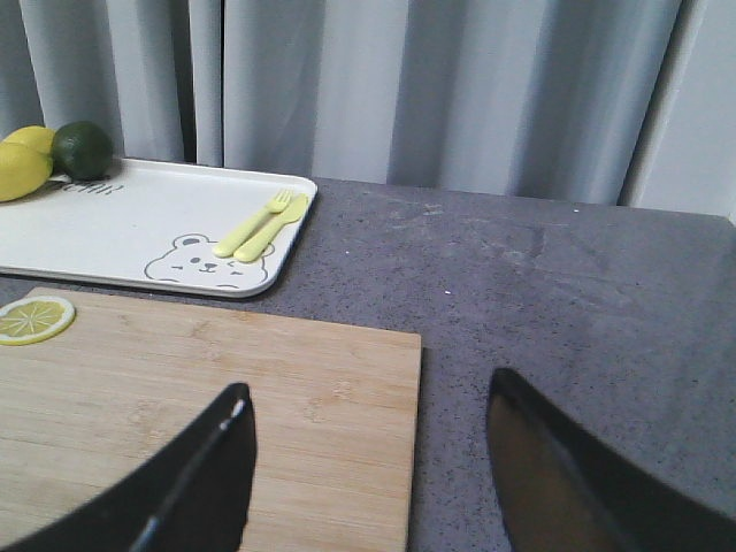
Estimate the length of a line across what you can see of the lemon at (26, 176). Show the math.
Physical size ~ 5.3 cm
Edges: (26, 146), (26, 194)
Size in pixels = 194 - 146 = 48 px
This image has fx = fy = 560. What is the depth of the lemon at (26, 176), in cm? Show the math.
Distance from the camera = focal length * physical size / size in pixels = 560 * 5.3 / 48 = 61.8 cm
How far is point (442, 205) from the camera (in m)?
0.710
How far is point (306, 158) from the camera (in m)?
0.803
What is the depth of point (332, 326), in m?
0.456
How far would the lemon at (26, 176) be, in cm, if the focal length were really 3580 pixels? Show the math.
Distance from the camera = focal length * physical size / size in pixels = 3580 * 5.3 / 48 = 395.3 cm
